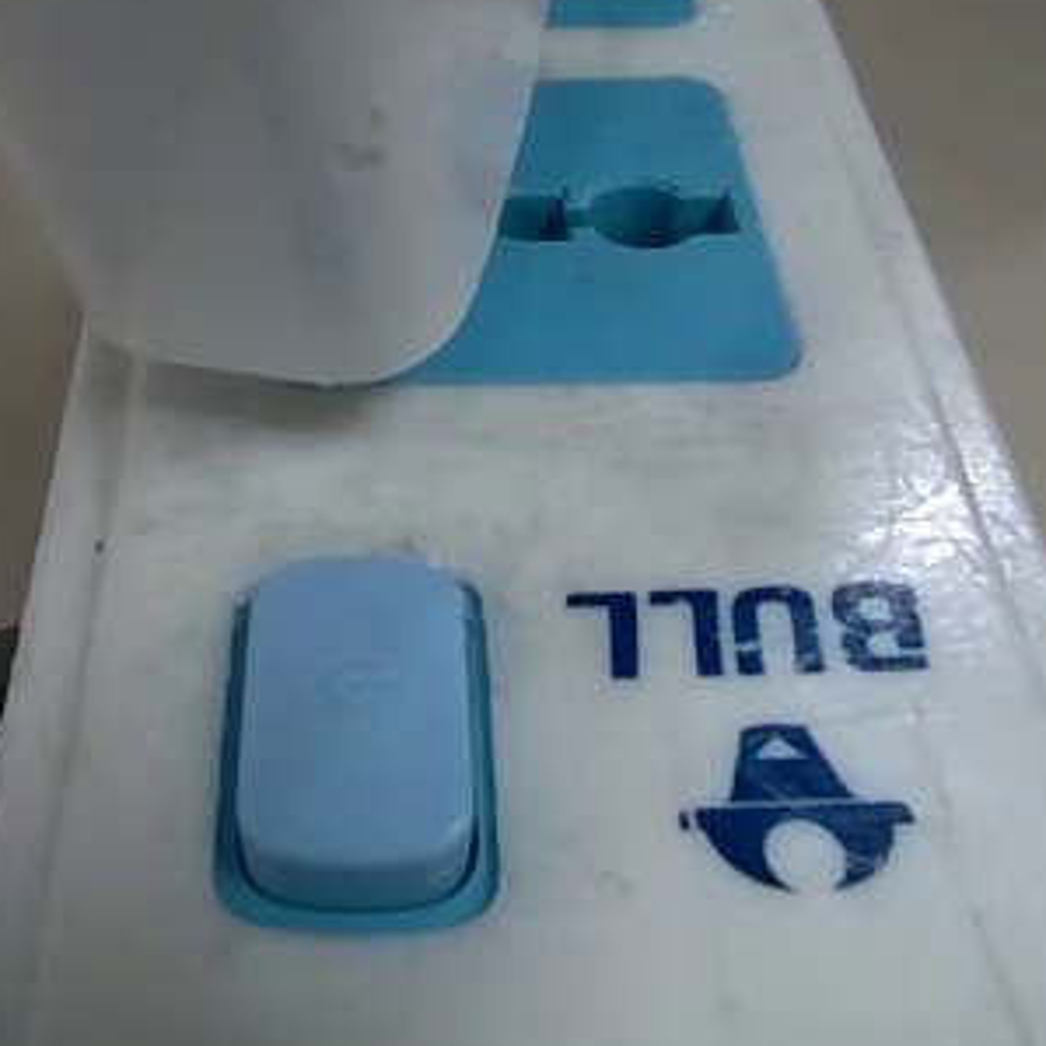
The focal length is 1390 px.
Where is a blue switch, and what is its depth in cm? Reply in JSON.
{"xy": [358, 788], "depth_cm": 6.2}
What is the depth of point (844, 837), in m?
0.063
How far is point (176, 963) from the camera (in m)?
0.060
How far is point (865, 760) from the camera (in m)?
0.065
